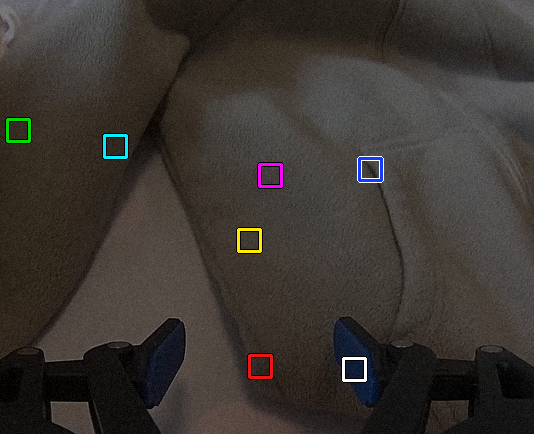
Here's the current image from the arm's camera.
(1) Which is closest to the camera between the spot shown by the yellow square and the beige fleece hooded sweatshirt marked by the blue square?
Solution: The spot shown by the yellow square.
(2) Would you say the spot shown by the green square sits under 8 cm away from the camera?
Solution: No.
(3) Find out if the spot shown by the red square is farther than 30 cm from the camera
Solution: No.
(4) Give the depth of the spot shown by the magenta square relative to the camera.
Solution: Estimated at 22.5 cm.
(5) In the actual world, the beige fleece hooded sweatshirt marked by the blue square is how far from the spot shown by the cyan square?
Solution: Just about 14.6 cm.
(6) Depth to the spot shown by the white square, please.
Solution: Maybe 11.3 cm.
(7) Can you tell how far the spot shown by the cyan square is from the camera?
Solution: Estimated at 21.4 cm.
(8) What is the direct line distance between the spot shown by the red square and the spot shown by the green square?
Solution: Just about 18.0 cm.
